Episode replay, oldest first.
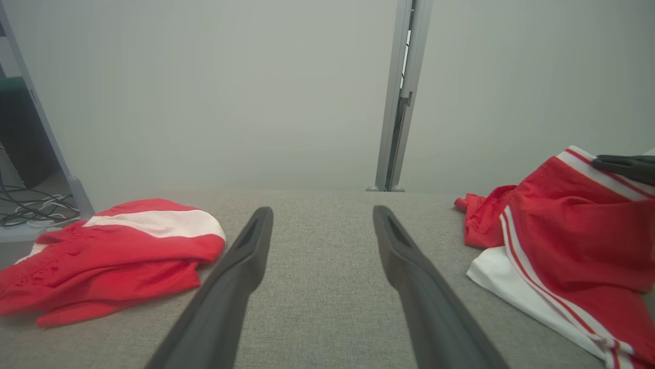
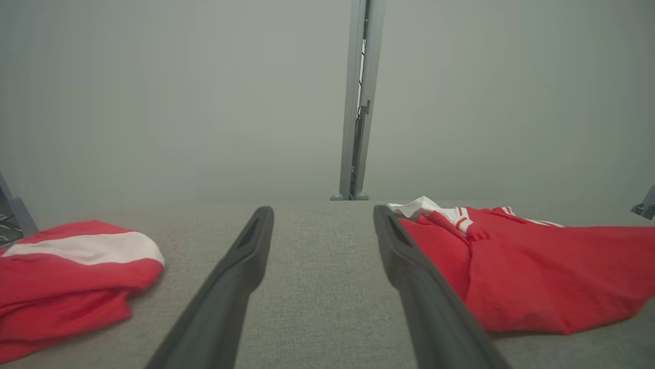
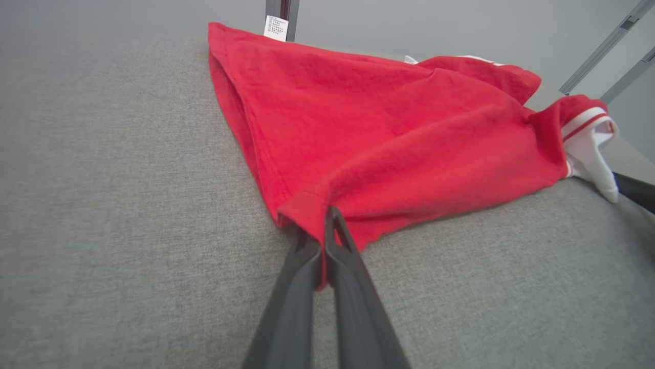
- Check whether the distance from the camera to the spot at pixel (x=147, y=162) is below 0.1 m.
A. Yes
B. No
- B
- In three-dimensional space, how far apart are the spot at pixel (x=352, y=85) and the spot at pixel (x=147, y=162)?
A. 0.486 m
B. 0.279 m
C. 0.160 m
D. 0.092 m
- C
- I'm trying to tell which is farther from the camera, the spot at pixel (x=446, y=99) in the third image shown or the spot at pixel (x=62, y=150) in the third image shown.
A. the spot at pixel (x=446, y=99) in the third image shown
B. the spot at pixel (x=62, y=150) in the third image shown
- A
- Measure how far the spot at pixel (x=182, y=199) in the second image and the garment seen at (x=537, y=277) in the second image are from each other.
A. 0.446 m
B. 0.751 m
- B
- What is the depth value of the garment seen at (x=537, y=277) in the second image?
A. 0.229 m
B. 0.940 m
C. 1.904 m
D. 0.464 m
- A
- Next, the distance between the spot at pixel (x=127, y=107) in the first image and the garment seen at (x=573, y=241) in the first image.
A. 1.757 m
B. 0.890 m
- B
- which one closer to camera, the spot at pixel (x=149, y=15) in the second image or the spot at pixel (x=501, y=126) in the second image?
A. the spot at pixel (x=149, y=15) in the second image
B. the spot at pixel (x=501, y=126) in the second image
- A
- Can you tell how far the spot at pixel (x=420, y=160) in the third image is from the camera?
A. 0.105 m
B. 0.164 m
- B
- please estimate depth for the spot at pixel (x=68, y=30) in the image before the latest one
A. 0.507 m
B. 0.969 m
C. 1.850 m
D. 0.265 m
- A
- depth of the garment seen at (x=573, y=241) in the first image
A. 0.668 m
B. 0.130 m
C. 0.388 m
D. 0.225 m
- D
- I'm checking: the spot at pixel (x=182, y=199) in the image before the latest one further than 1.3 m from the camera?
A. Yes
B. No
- B
